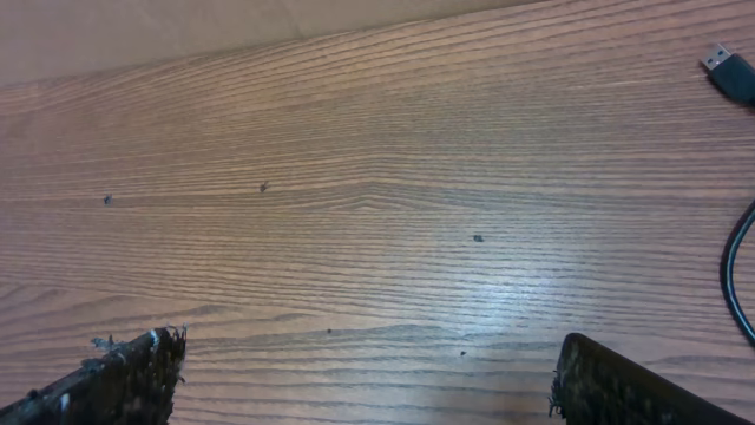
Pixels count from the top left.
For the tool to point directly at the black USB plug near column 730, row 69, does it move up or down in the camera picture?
Up.
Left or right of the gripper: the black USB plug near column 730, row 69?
Right.
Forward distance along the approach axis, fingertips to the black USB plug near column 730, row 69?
18.4 cm.
